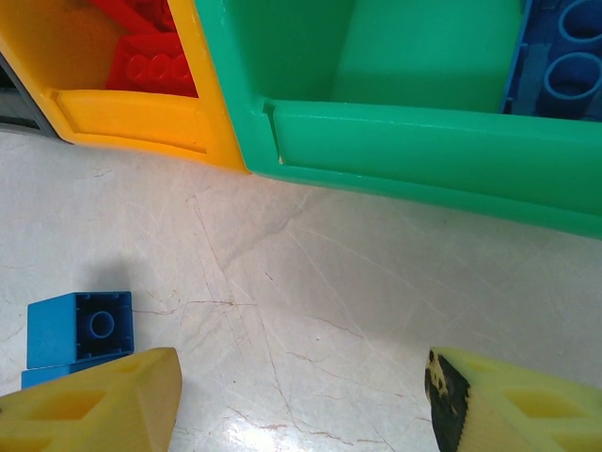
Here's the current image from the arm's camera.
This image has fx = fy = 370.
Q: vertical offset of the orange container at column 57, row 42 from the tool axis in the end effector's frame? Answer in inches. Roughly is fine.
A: up 3 inches
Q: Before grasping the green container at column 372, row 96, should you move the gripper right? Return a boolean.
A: true
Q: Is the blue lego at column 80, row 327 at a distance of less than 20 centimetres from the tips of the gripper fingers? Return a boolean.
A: true
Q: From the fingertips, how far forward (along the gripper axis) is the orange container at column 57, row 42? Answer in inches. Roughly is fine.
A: 5 inches
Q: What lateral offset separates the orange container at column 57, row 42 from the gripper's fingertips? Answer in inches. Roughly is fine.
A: left 4 inches
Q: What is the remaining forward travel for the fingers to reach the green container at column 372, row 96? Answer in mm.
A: 86 millimetres
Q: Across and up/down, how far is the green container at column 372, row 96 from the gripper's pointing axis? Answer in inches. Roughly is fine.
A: right 1 inch, up 2 inches
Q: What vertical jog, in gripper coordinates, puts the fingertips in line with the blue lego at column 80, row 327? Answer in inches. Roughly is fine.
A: down 2 inches
